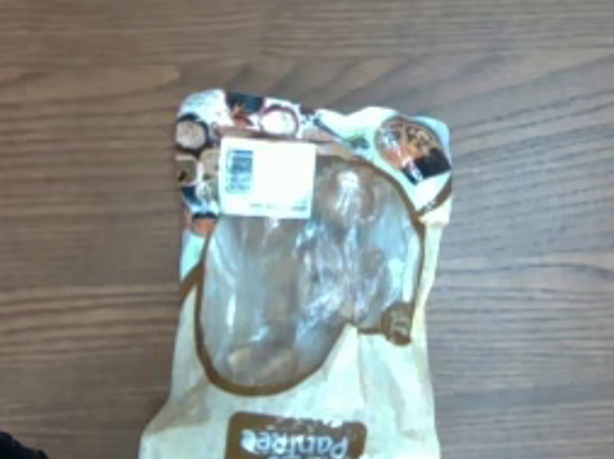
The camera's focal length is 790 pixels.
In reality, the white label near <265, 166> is 47 mm wide.
